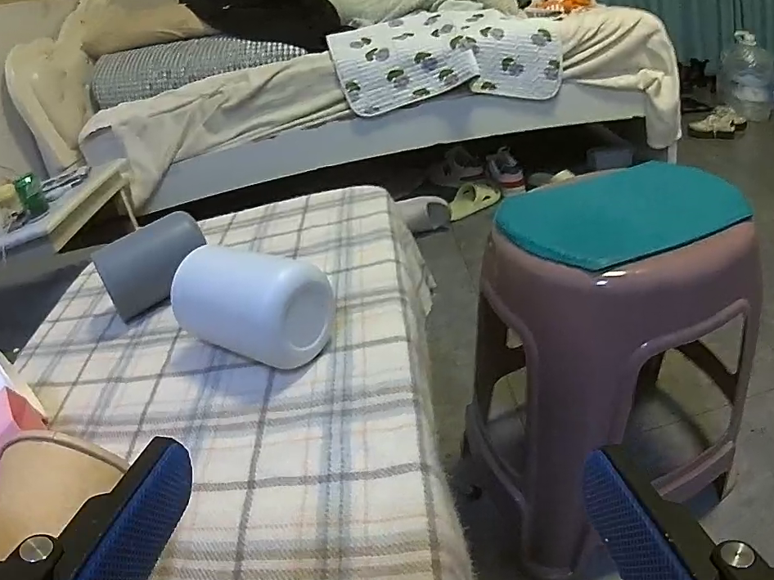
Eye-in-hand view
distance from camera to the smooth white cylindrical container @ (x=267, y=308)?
~11 inches
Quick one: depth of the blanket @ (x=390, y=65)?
~53 inches
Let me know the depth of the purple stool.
~18 inches
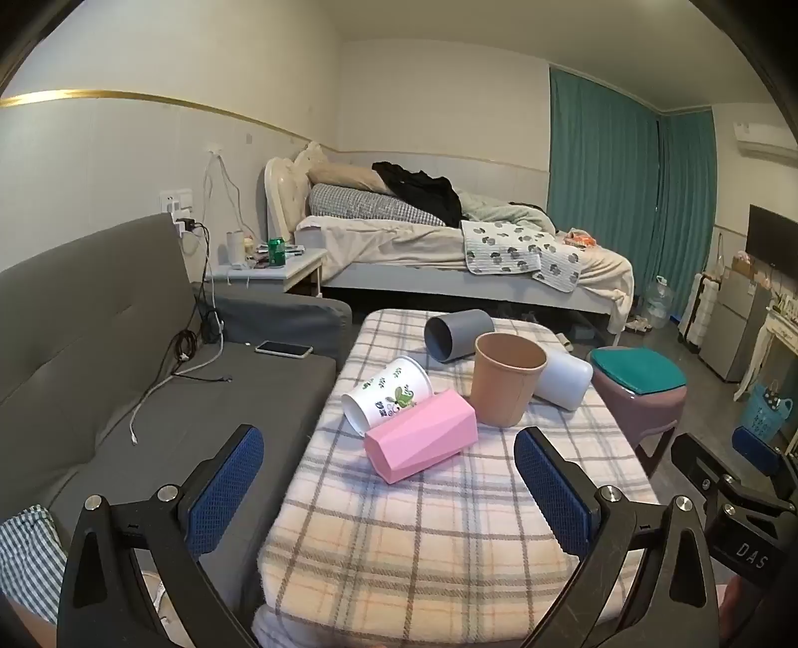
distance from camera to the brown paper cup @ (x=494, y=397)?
~13 inches
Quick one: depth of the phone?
~34 inches
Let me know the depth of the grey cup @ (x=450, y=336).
~19 inches
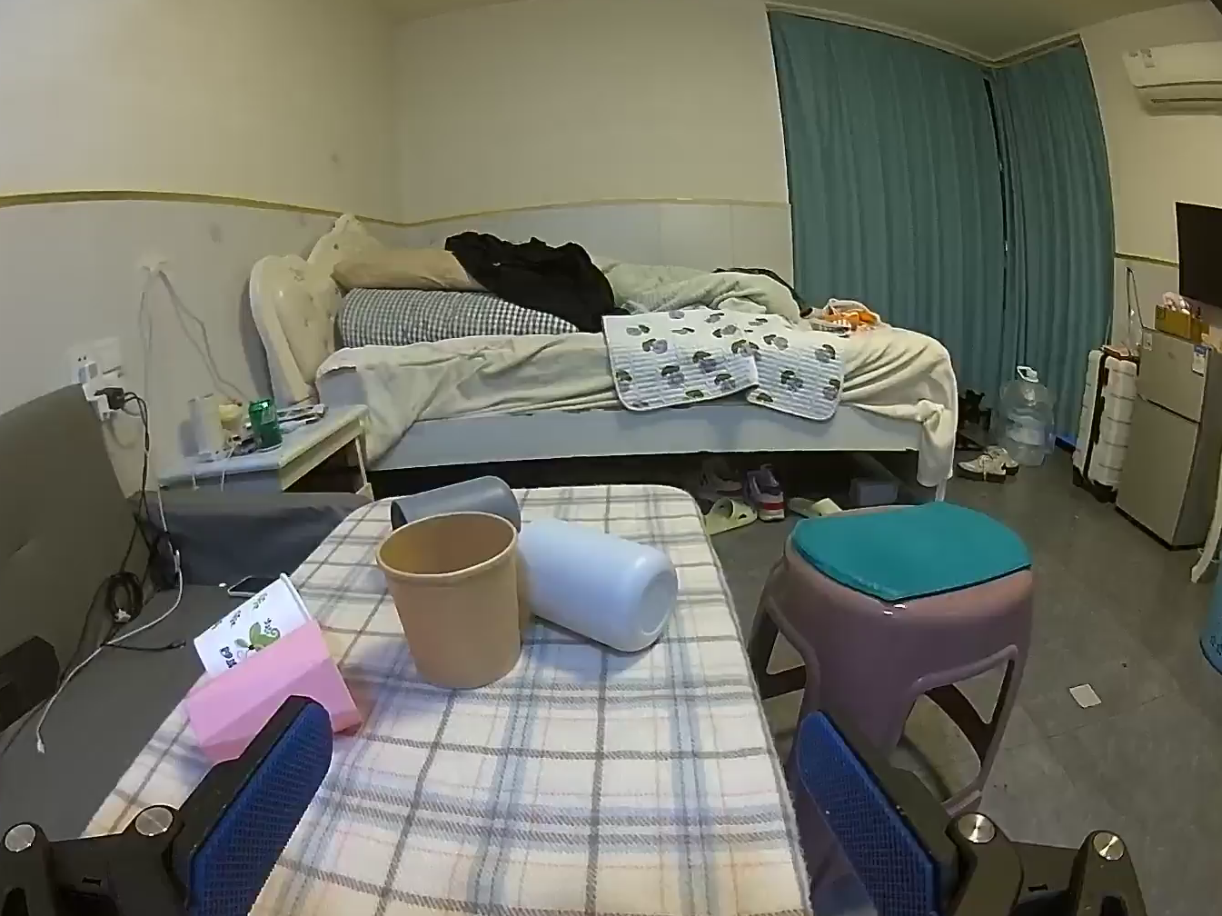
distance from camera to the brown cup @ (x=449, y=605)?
~12 inches
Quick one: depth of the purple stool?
~18 inches
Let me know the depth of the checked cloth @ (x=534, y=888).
~8 inches
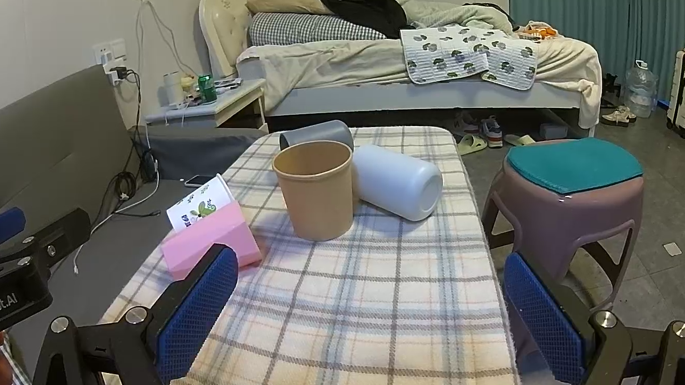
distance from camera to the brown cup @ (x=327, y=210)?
~13 inches
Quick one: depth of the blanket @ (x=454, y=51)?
~57 inches
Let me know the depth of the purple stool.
~18 inches
